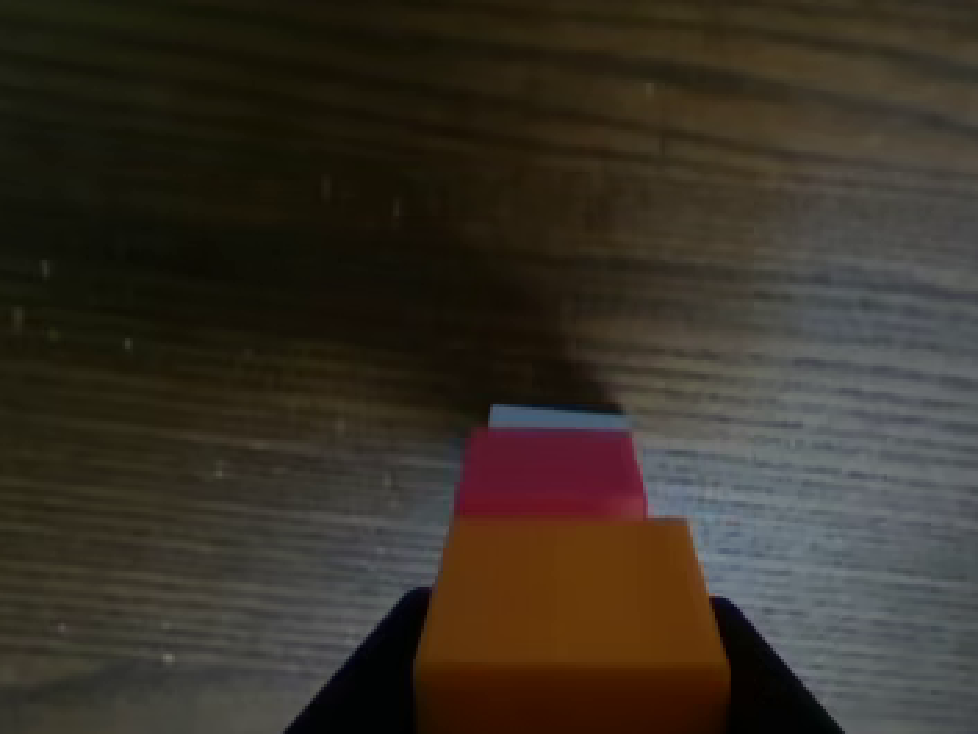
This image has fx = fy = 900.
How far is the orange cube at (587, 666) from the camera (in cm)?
7.5
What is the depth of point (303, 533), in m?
0.17
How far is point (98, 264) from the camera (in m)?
0.16
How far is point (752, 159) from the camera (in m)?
0.16
